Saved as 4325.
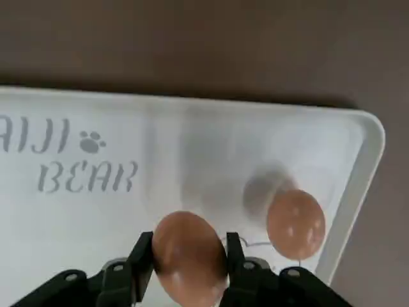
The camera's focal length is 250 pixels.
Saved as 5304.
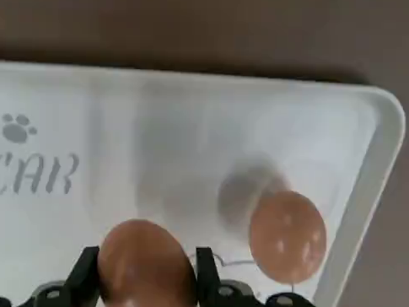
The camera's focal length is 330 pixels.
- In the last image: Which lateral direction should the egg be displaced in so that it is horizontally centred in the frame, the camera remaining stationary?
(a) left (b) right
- a
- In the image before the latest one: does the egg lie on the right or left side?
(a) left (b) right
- b
